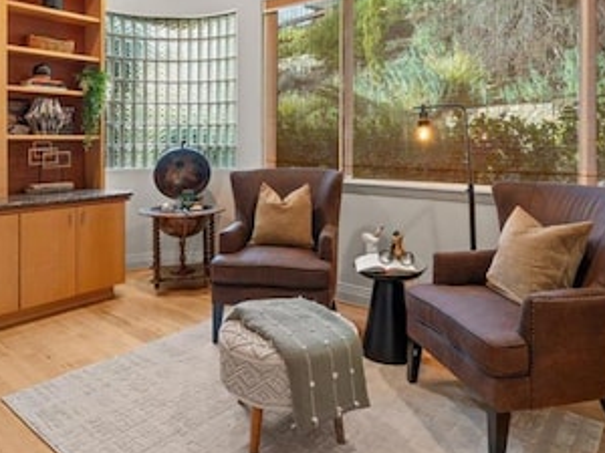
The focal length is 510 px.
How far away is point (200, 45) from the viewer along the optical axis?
4.55m

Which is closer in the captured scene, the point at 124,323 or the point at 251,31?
the point at 124,323

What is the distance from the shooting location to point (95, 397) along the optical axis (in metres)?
2.52

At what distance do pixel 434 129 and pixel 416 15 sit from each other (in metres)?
0.80

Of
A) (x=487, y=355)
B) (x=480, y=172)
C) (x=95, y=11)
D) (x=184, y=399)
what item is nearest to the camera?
(x=487, y=355)

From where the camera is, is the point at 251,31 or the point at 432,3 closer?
the point at 432,3

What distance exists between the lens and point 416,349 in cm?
272

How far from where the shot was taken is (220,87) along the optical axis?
14.9ft

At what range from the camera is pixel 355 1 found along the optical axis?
11.9ft

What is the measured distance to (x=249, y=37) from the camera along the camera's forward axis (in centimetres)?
423

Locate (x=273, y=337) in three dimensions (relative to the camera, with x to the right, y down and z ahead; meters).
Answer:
(-0.12, 0.41, 2.06)

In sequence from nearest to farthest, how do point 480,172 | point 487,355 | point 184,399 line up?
1. point 487,355
2. point 184,399
3. point 480,172

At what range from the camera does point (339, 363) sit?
6.83 ft

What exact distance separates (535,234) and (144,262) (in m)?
3.43

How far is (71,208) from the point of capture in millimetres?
3524

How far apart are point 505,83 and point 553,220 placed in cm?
93

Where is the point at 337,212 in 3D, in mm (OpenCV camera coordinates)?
(221, -118, 3379)

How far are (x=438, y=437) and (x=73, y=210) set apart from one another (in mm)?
2694

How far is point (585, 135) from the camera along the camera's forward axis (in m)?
2.82

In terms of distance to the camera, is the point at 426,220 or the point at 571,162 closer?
the point at 571,162

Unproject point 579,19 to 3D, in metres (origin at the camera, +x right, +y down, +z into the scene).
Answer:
(1.52, -1.16, 2.74)

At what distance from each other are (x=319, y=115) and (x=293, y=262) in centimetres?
149

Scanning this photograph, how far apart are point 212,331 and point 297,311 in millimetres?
1083
